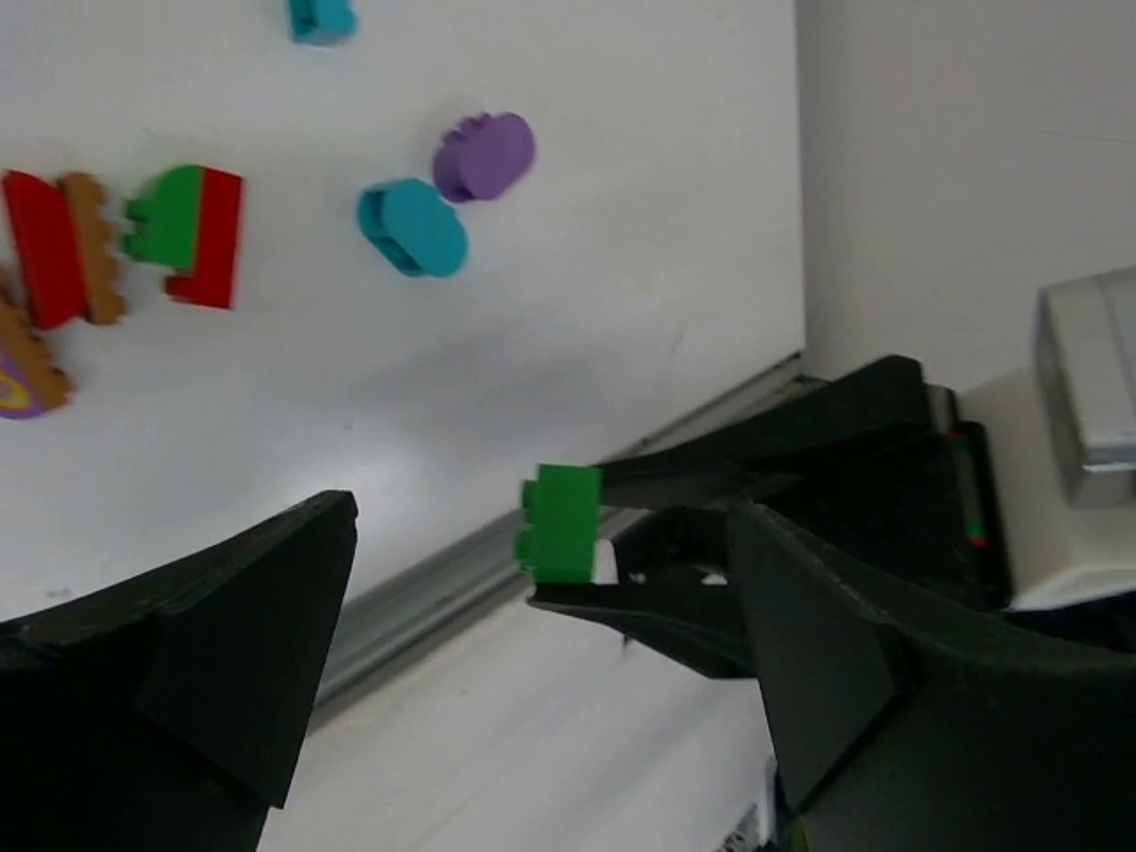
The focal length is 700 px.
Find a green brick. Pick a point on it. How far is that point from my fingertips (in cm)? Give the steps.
Where the fingertips would meet: pixel (539, 510), depth ~ 14.9 cm
Green brick: pixel (561, 497), depth ~ 21.4 cm
Ahead = object depth - fingertip depth = 21.4 - 14.9 = 6.5 cm
Right of the fingertips ~ 0.4 cm
Down from the fingertips ~ 0.3 cm
Total distance = sqrt(ahead**2 + right**2 + down**2) = sqrt(6.5**2 + 0.4**2 + 0.3**2) = 6.5 cm
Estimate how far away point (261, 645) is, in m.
0.107
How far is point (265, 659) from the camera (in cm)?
10.8
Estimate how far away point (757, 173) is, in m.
0.670
